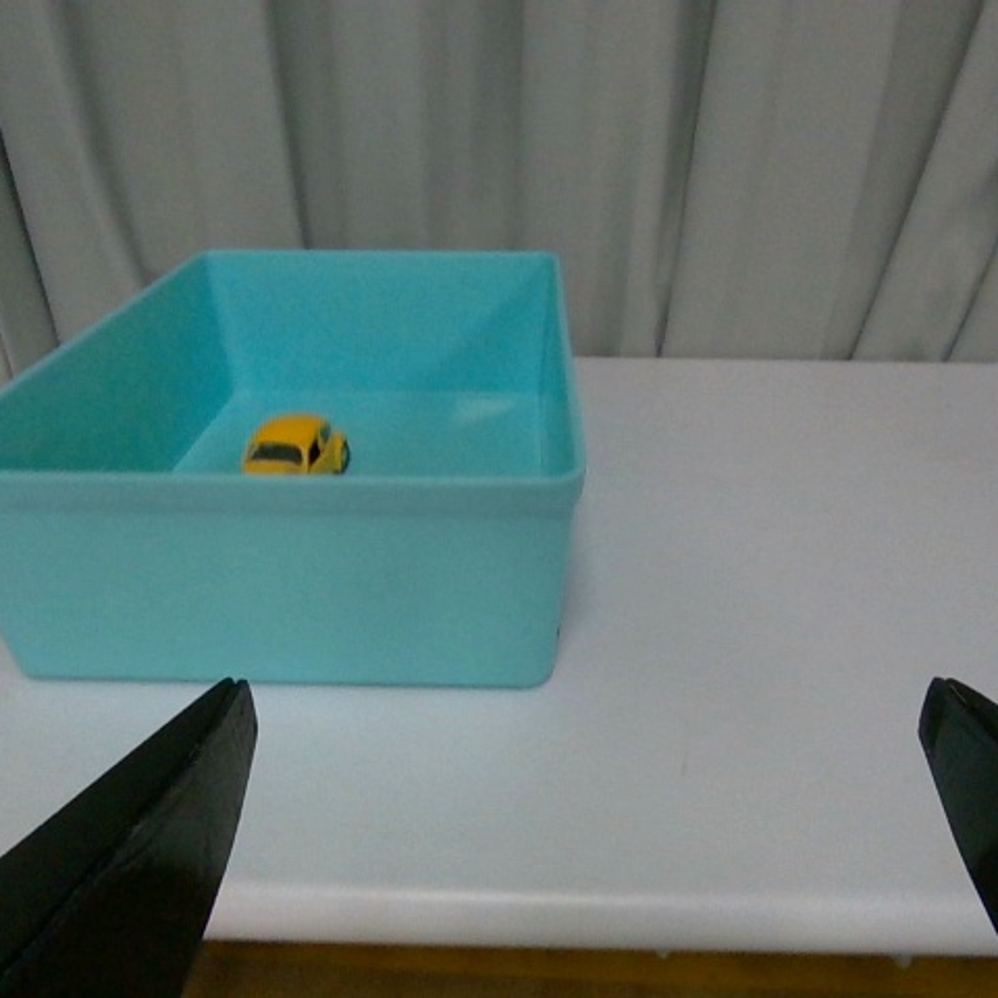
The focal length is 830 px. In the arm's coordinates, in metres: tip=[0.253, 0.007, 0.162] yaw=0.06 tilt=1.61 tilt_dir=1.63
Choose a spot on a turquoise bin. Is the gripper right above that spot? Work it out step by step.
Turquoise bin: at (283, 595)
Where the gripper would land: below the image
Offset right in the image: about -0.090 m
Offset up in the image: about 0.193 m
Image right, in the arm's axes = (cos(yaw), sin(yaw)) = (cos(0.06), sin(0.06)) = (0.998, 0.060)
Image up, in the arm's axes = (-sin(yaw), cos(yaw)) = (-0.060, 0.998)
Move = offset right * image right + offset up * image up = -0.090 * (0.998, 0.060) + 0.193 * (-0.060, 0.998) = (-0.101, 0.187) m
Target = tip + move = (0.253, 0.007) + (-0.101, 0.187) = (0.152, 0.194) m
Length of the move = sqrt((-0.101)^2 + 0.187^2) = 0.213 m
Lined up (within 0.02 m)? 0.213 >= 0.02, so no
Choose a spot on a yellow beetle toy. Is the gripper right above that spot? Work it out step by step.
Yellow beetle toy: at (296, 445)
Where the gripper would land: below the image
Offset right in the image: about -0.120 m
Offset up in the image: about 0.358 m
Image right, in the arm's axes = (cos(yaw), sin(yaw)) = (cos(0.06), sin(0.06)) = (0.998, 0.060)
Image up, in the arm's axes = (-sin(yaw), cos(yaw)) = (-0.060, 0.998)
Move = offset right * image right + offset up * image up = -0.120 * (0.998, 0.060) + 0.358 * (-0.060, 0.998) = (-0.141, 0.350) m
Target = tip + move = (0.253, 0.007) + (-0.141, 0.350) = (0.112, 0.357) m
Length of the move = sqrt((-0.141)^2 + 0.350^2) = 0.377 m
Lined up (within 0.02 m)? 0.377 >= 0.02, so no
